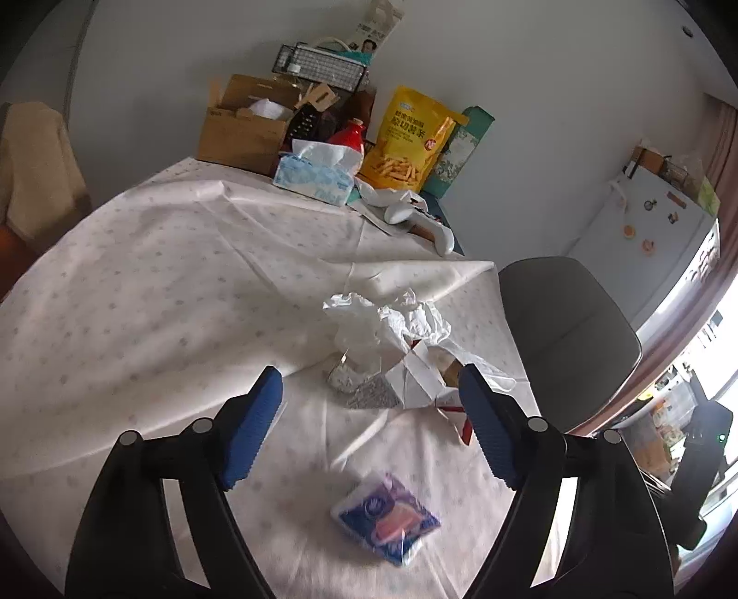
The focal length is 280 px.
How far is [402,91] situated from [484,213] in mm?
589

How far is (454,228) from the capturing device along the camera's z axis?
1.056 metres

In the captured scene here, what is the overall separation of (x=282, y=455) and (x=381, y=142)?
28.59 inches

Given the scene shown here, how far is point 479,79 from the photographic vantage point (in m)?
0.691

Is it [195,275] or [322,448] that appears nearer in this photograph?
[322,448]

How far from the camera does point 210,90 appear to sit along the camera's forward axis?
354mm

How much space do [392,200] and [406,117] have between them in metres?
0.273

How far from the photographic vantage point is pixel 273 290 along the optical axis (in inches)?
11.48

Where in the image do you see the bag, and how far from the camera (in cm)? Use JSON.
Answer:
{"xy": [408, 138], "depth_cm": 65.5}

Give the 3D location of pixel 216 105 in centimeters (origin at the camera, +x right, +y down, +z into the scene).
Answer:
(-29.2, -36.4, 39.6)

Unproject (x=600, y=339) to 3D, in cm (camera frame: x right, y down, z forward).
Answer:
(54.9, 10.5, 50.2)

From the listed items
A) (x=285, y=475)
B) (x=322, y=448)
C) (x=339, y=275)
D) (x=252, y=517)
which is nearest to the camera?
(x=252, y=517)

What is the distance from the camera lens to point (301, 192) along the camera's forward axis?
46.3 cm

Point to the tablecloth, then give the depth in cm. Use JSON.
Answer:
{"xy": [161, 285], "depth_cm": 22.6}

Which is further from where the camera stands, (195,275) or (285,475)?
(195,275)

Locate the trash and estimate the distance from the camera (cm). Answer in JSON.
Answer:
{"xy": [392, 341], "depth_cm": 24.5}

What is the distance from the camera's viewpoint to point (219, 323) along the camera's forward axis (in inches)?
9.13

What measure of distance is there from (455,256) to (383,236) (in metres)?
0.160

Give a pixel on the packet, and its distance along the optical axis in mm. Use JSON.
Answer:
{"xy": [385, 518], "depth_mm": 153}

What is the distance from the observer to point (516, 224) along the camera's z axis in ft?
3.377

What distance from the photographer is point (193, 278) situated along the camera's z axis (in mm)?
252
